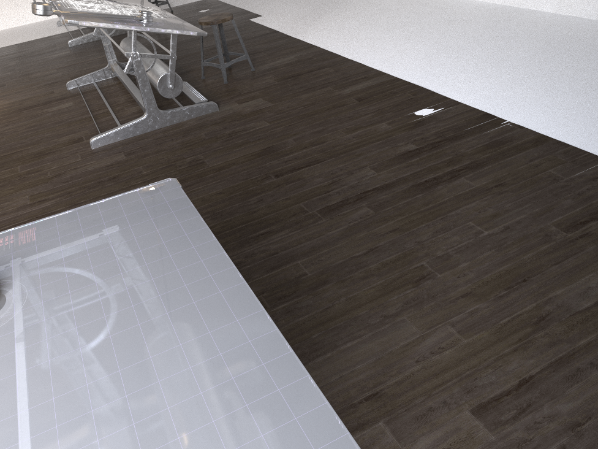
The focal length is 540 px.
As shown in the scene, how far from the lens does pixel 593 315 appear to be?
1.94 metres

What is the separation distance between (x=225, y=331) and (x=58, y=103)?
15.1 feet

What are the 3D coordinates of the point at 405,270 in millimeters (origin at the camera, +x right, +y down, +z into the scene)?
(446, 191, 2289)

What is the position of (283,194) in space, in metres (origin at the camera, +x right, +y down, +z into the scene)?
(-0.08, -0.16, 2.96)

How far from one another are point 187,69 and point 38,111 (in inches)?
55.4

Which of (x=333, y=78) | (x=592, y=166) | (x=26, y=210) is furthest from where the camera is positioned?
(x=333, y=78)

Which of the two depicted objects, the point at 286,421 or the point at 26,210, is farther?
the point at 26,210

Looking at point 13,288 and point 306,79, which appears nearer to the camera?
point 13,288

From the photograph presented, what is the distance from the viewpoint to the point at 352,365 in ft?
6.26

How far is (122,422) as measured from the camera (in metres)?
0.88

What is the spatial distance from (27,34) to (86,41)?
184 cm

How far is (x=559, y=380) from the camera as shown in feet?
5.71

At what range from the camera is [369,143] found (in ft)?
10.9

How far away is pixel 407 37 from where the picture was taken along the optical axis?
508 cm

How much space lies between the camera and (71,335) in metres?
1.07

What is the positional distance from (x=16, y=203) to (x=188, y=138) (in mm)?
1160

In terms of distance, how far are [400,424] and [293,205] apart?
139 centimetres

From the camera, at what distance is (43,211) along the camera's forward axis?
319 cm

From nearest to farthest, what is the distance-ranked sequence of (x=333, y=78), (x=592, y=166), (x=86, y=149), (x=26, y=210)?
(x=592, y=166) < (x=26, y=210) < (x=86, y=149) < (x=333, y=78)

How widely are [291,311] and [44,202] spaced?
1.93 m

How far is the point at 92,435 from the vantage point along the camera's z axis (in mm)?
870

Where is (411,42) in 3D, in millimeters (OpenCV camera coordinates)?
(1039, -1678, 4936)

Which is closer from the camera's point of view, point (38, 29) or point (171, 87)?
point (171, 87)
